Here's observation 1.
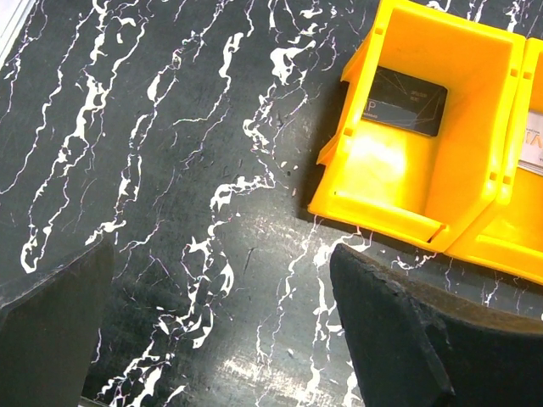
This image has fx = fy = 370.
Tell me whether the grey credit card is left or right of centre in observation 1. Right.
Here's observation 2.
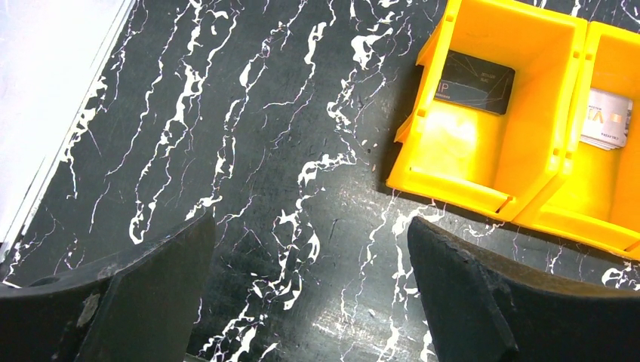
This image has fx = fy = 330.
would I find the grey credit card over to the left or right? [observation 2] Right.
